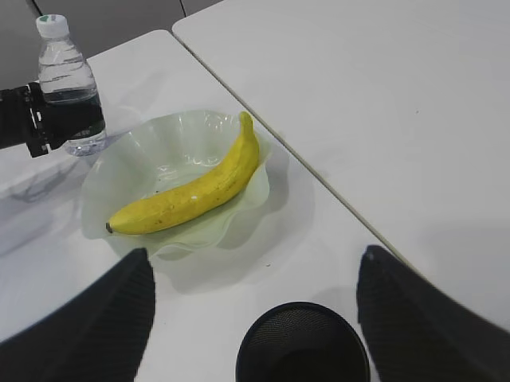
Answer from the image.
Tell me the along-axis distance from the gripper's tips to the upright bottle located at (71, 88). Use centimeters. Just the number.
37.6
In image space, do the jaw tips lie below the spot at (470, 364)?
no
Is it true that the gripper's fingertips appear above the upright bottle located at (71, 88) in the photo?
no
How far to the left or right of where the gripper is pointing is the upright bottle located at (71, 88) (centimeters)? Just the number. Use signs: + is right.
-20.9
